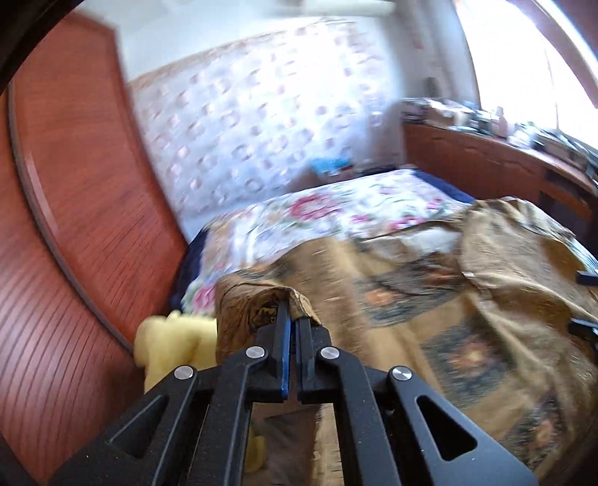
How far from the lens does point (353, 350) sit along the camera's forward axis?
0.718 feet

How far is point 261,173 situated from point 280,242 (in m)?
1.16

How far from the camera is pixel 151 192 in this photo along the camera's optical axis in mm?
929

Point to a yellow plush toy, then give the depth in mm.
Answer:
(167, 344), 363 mm

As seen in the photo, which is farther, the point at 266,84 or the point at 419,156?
the point at 419,156

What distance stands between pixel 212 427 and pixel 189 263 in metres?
1.04

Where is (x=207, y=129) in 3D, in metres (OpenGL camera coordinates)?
(-0.713, 1.018, -1.640)

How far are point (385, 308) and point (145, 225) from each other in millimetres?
950

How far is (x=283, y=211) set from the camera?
1.25 m

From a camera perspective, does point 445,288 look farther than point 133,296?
No

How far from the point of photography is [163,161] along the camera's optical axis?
1.69 meters

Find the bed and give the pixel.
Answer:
(336, 209)

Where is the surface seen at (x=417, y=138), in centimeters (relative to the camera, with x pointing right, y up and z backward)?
(115.2, 105.0, -173.9)

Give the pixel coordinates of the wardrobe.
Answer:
(75, 224)

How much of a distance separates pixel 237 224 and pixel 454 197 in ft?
3.83

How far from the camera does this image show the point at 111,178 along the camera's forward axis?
62.9 centimetres

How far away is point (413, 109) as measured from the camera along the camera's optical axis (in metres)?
1.62

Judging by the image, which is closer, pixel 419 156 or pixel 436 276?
pixel 436 276

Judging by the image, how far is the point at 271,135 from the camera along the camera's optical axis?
177.6 centimetres

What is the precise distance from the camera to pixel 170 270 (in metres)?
0.96
